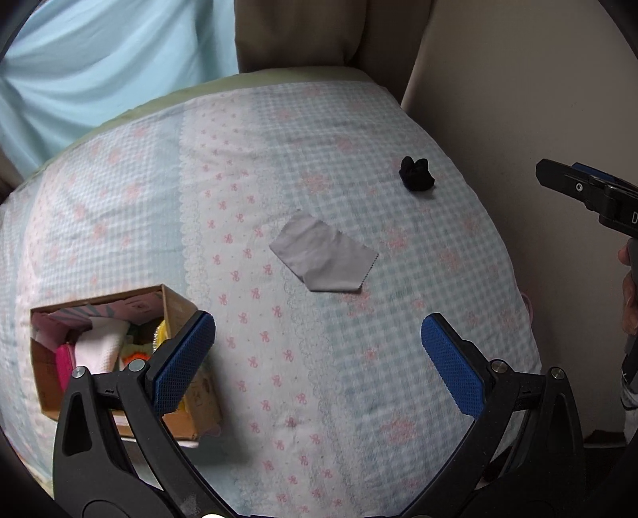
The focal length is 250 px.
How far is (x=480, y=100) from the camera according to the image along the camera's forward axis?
0.45m

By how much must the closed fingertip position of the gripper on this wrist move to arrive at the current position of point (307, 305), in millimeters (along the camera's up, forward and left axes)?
(-49, 193, 16)

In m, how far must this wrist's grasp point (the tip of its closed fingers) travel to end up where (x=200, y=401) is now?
0.20

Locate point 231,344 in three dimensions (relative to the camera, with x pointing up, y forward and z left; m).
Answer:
(-0.135, 0.295, 0.117)

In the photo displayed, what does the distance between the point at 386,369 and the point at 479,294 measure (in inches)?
7.90

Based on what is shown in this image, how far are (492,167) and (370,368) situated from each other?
0.56m

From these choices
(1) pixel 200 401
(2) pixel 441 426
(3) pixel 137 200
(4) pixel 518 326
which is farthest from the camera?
(3) pixel 137 200

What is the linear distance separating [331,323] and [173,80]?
3.253ft

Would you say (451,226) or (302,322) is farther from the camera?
(451,226)

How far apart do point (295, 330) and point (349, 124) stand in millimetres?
416

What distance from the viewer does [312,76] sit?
57.1 centimetres

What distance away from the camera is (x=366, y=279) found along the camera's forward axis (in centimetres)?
34.3

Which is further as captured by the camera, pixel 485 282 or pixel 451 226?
pixel 451 226

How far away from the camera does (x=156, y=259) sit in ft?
1.09

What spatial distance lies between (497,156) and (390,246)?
418mm

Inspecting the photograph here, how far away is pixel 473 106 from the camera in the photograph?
48.2 cm

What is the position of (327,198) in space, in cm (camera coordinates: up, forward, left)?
(7.4, 39.5, -1.3)

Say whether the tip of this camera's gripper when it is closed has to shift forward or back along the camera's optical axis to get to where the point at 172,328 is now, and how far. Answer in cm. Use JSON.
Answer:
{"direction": "forward", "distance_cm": 7.9}

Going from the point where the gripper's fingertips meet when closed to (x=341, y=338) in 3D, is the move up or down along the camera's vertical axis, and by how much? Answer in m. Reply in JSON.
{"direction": "down", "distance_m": 0.090}

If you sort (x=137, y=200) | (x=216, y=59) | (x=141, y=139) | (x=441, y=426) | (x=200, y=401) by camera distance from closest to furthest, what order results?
(x=200, y=401) → (x=441, y=426) → (x=137, y=200) → (x=141, y=139) → (x=216, y=59)

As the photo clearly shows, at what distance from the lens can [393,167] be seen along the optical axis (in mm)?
434

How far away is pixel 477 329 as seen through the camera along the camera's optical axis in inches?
12.28

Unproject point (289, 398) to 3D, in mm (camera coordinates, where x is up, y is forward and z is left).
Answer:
(-197, 266, 38)

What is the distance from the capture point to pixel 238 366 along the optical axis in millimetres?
282

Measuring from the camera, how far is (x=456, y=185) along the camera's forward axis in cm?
42.5

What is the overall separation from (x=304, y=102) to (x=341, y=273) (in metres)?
0.41

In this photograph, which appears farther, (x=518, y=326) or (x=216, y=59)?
(x=216, y=59)
